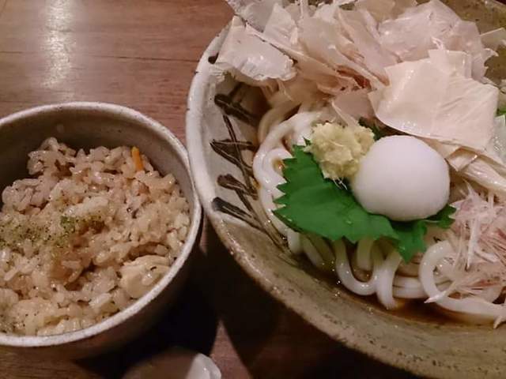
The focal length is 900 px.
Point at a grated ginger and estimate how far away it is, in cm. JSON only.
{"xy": [340, 148], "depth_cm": 41.8}
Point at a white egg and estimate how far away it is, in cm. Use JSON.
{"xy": [402, 179], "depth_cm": 41.3}
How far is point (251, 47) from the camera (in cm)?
45.7
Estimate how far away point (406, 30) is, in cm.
46.6
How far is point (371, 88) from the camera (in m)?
0.456
